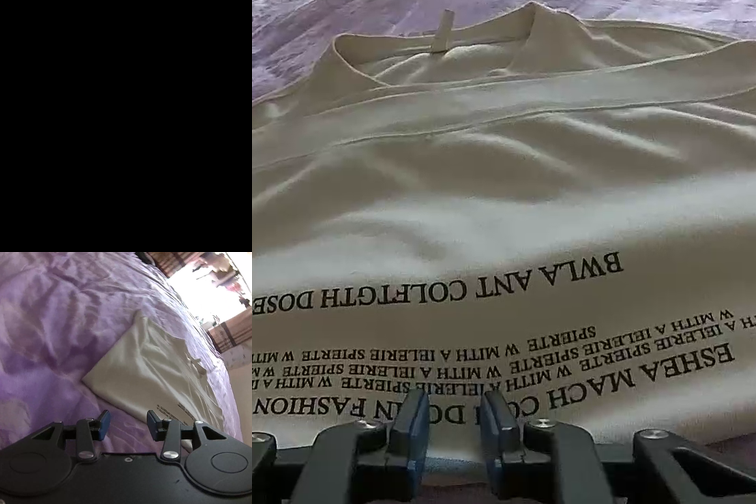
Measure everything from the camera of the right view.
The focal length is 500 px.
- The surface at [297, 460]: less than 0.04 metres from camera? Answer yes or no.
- No
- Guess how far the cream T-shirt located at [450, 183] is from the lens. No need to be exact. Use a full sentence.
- The camera depth at the cream T-shirt located at [450, 183] is 0.25 metres.
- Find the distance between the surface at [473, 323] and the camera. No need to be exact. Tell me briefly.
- The surface at [473, 323] sits 0.18 metres from the camera.
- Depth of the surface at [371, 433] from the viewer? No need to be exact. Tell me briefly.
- The surface at [371, 433] is at a depth of 0.09 metres.
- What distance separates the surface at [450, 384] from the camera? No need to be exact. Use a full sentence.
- The distance between the camera and the surface at [450, 384] comes out to 0.15 metres.
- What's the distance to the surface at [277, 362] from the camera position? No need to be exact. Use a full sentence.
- Judging by eye, the surface at [277, 362] is 0.16 metres from the camera.
